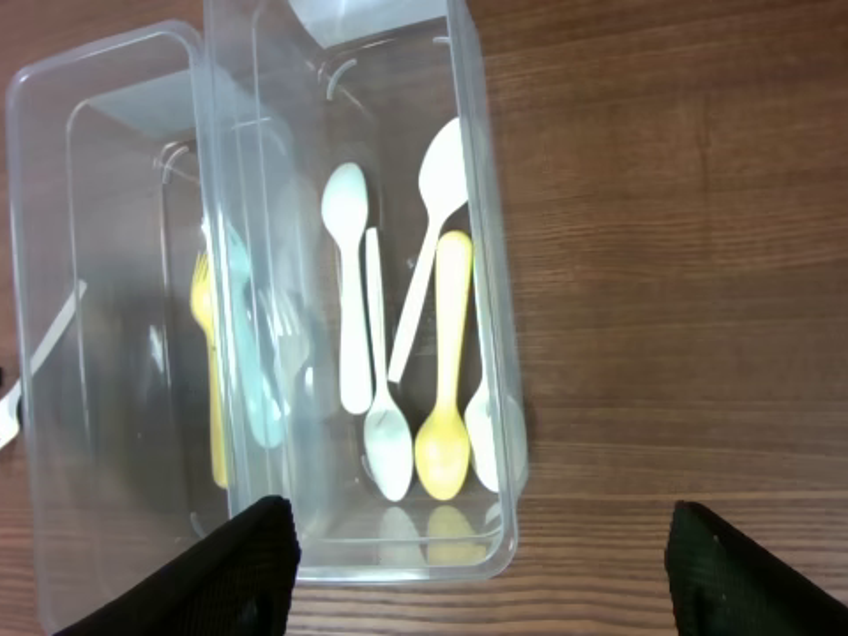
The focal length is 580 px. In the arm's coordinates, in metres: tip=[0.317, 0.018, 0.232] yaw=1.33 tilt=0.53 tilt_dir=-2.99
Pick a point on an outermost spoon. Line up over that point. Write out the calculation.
Outermost spoon: at (386, 423)
Spot straight below the gripper: (574, 399)
Gap right in the image ≈ -0.114 m
Gap up in the image ≈ -0.016 m
Image right, in the arm's axes = (cos(yaw), sin(yaw)) = (cos(1.33), sin(1.33)) = (0.238, 0.971)
Image up, in the arm's axes = (-sin(yaw), cos(yaw)) = (-0.971, 0.238)
Move = gap right × image right + gap up × image up = -0.114 × (0.238, 0.971) + (-0.016) × (-0.971, 0.238) = (-0.012, -0.115) m
Target = tip + move = (0.317, 0.018) + (-0.012, -0.115) = (0.305, -0.097) m
Distance to move = √((-0.012)² + (-0.115)²) = 0.116 m
Lined up to begin with (within 0.02 m)? 0.116 ≥ 0.02, so no
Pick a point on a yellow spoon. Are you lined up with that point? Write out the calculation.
Yellow spoon: at (440, 440)
Spot straight below the gripper: (574, 399)
Gap right in the image ≈ -0.077 m
Gap up in the image ≈ -0.024 m
Image right, in the arm's axes = (cos(yaw), sin(yaw)) = (cos(1.33), sin(1.33)) = (0.238, 0.971)
Image up, in the arm's axes = (-sin(yaw), cos(yaw)) = (-0.971, 0.238)
Move = gap right × image right + gap up × image up = -0.077 × (0.238, 0.971) + (-0.024) × (-0.971, 0.238) = (0.005, -0.080) m
Target = tip + move = (0.317, 0.018) + (0.005, -0.080) = (0.322, -0.062) m
Distance to move = √(0.005² + (-0.080)²) = 0.080 m
Lined up (within 0.02 m)? 0.080 ≥ 0.02, so no
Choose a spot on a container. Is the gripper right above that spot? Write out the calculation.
Container: at (181, 135)
Spot straight below the gripper: (574, 399)
Gap right in the image ≈ -0.269 m
Gap up in the image ≈ 0.177 m
Image right, in the arm's axes = (cos(yaw), sin(yaw)) = (cos(1.33), sin(1.33)) = (0.238, 0.971)
Image up, in the arm's axes = (-sin(yaw), cos(yaw)) = (-0.971, 0.238)
Move = gap right × image right + gap up × image up = -0.269 × (0.238, 0.971) + 0.177 × (-0.971, 0.238) = (-0.236, -0.219) m
Target = tip + move = (0.317, 0.018) + (-0.236, -0.219) = (0.081, -0.201) m
Distance to move = √((-0.236)² + (-0.219)²) = 0.322 m
Lined up (within 0.02 m)? 0.322 ≥ 0.02, so no
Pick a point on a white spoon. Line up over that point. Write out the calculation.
White spoon: at (347, 191)
Spot straight below the gripper: (574, 399)
Gap right in the image ≈ -0.143 m
Gap up in the image ≈ 0.130 m
Image right, in the arm's axes = (cos(yaw), sin(yaw)) = (cos(1.33), sin(1.33)) = (0.238, 0.971)
Image up, in the arm's axes = (-sin(yaw), cos(yaw)) = (-0.971, 0.238)
Move = gap right × image right + gap up × image up = -0.143 × (0.238, 0.971) + 0.130 × (-0.971, 0.238) = (-0.160, -0.108) m
Target = tip + move = (0.317, 0.018) + (-0.160, -0.108) = (0.157, -0.090) m
Distance to move = √((-0.160)² + (-0.108)²) = 0.193 m
Lined up to begin with (within 0.02 m)? 0.193 ≥ 0.02, so no
